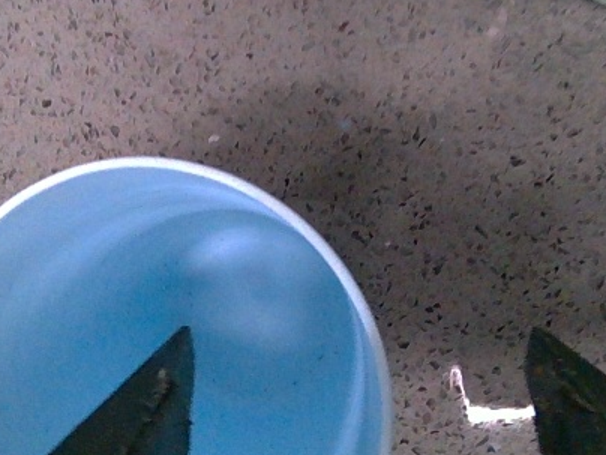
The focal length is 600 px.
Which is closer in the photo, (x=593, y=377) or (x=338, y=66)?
(x=593, y=377)

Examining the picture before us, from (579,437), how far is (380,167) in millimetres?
96

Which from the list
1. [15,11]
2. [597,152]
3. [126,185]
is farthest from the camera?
[15,11]

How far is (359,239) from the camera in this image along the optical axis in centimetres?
16.7

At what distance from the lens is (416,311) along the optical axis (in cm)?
16.5

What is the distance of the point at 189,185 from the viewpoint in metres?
0.104

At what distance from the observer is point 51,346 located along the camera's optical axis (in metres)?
0.119

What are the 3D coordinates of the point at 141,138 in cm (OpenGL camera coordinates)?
(-4.8, 2.6, -17.5)

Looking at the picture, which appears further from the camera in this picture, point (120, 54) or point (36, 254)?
point (120, 54)

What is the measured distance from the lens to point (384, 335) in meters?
0.166

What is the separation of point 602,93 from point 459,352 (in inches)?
3.12

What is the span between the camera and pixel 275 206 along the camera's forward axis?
8.8 cm

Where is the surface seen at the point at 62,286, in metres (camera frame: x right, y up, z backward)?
(-0.048, -0.012, -0.119)

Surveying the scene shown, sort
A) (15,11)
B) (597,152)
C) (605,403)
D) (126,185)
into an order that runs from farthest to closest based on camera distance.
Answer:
(15,11), (597,152), (126,185), (605,403)

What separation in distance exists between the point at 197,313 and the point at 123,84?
0.233 feet

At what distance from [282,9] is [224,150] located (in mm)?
44

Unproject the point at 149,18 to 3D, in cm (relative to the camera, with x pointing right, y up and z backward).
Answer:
(-4.6, 6.2, -17.5)

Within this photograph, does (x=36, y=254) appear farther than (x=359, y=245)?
No

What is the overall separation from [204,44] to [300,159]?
4.5 cm

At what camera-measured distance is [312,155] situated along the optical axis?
0.168 m

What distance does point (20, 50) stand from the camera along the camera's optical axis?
7.11 inches

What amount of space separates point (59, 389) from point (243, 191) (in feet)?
0.208

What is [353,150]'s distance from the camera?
16.7 cm
